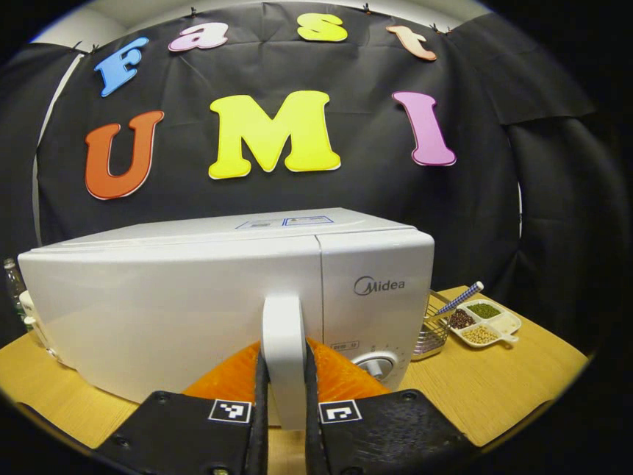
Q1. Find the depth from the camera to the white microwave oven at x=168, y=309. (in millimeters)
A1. The camera is 116 mm from the white microwave oven at x=168, y=309.

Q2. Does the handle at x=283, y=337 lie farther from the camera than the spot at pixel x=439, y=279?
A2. No

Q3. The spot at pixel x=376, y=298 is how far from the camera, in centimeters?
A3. About 13.2 cm.

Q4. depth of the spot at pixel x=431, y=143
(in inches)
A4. That's 23.4 in.

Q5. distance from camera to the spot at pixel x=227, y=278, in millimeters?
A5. 118 mm.

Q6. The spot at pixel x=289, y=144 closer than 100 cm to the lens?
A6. Yes

